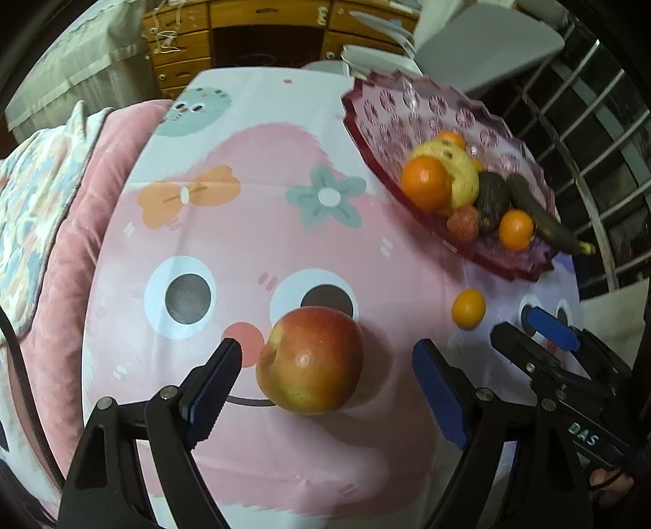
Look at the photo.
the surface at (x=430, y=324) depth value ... 8.0 in
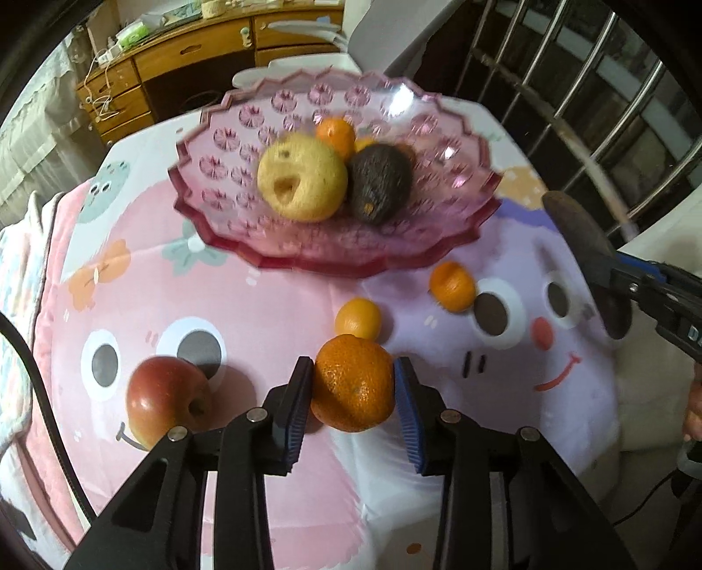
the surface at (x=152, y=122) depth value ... 30.2 in
